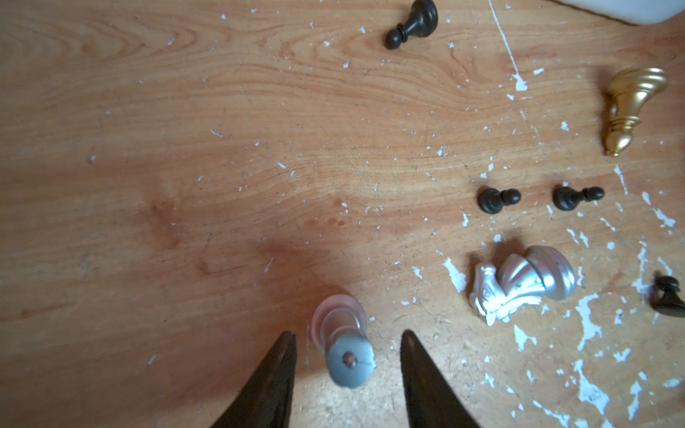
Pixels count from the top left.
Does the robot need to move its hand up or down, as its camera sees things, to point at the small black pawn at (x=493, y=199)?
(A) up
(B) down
A
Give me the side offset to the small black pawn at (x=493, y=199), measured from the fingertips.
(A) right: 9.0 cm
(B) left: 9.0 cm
A
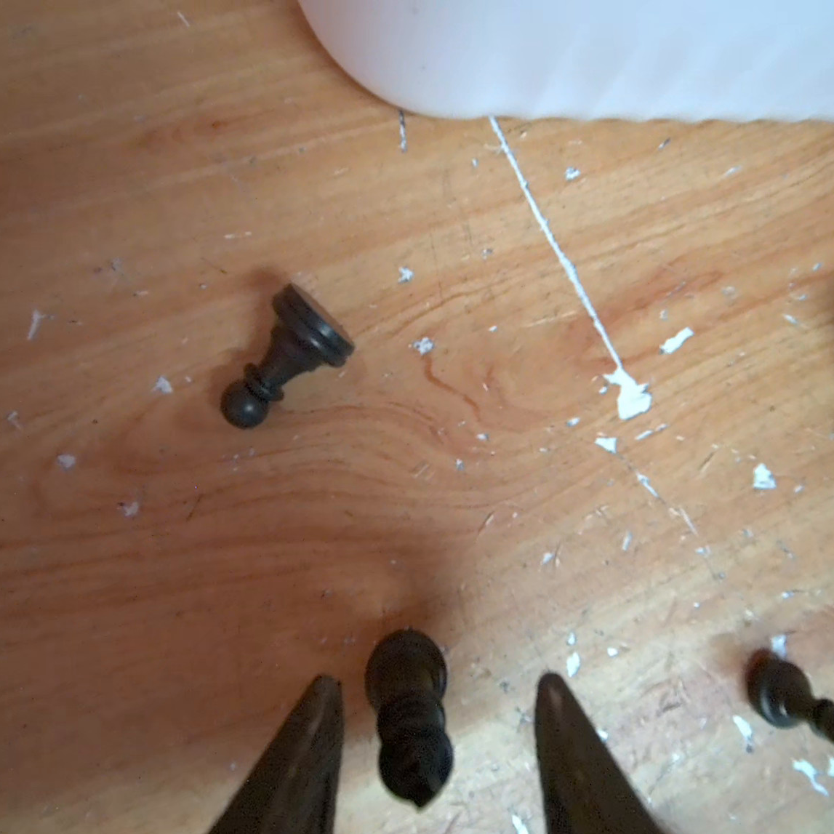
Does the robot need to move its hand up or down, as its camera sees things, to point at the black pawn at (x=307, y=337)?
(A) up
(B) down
A
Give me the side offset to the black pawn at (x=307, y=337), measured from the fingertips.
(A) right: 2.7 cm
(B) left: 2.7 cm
B
